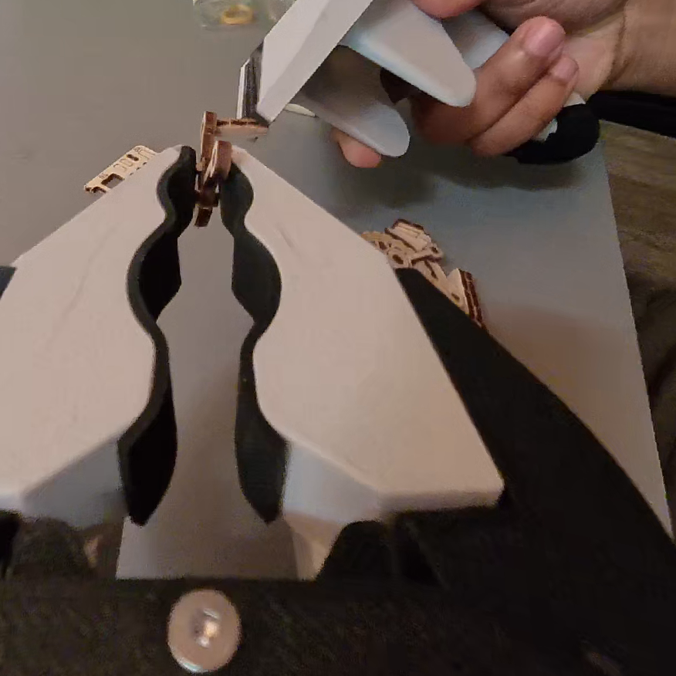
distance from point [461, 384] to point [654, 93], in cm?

32.4 centimeters

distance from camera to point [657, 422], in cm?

27.0 centimeters

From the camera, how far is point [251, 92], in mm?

152 millimeters

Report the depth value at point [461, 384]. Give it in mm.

84 millimeters

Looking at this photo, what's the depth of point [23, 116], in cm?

26.1 centimeters

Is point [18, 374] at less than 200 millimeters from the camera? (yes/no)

yes

